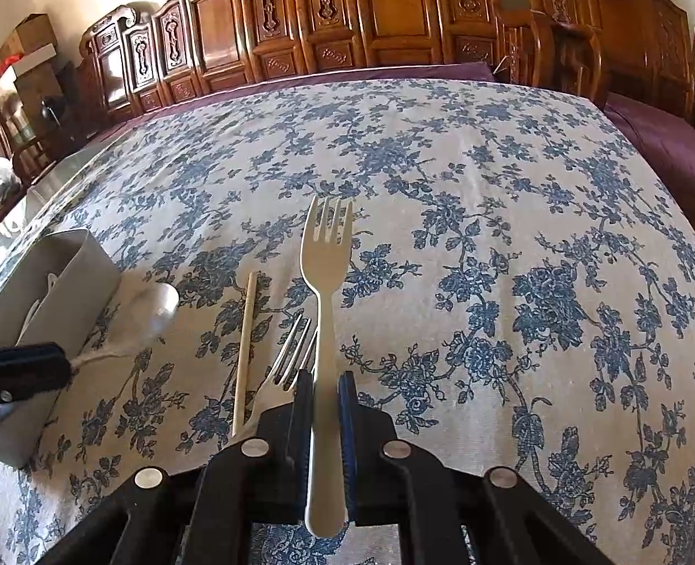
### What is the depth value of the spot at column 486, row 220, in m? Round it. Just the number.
0.24

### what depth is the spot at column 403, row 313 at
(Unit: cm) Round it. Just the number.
19

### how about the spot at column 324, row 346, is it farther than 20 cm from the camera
No.

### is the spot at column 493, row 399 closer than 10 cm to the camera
No.

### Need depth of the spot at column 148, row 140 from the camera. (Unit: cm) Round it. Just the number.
54

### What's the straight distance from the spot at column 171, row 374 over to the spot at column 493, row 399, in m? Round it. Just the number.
0.18

